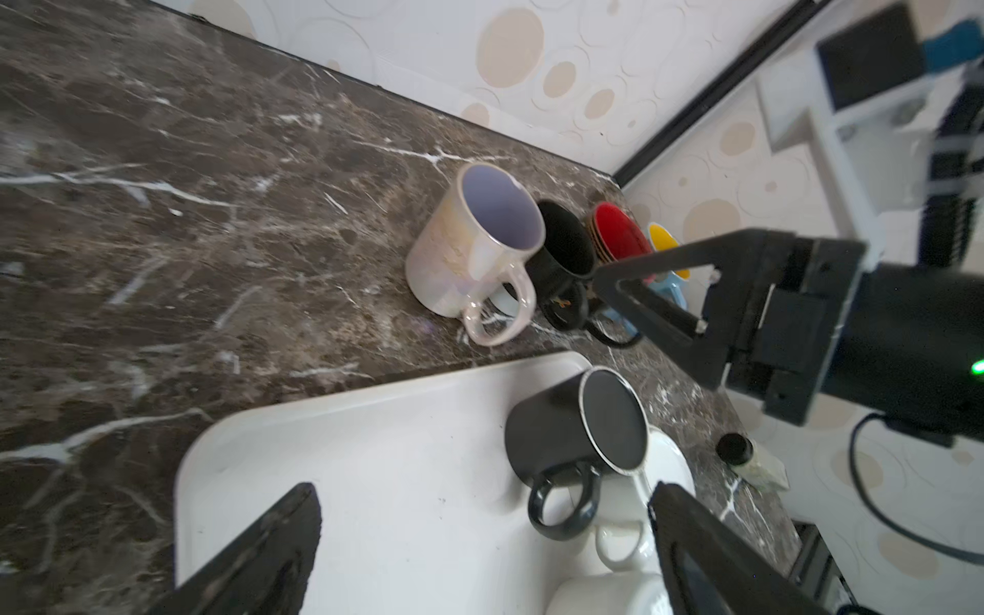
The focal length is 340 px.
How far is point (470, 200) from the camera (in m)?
0.307
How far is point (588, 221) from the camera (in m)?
0.383
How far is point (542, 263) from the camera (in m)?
0.323
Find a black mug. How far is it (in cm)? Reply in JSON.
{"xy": [554, 426], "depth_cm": 27.2}
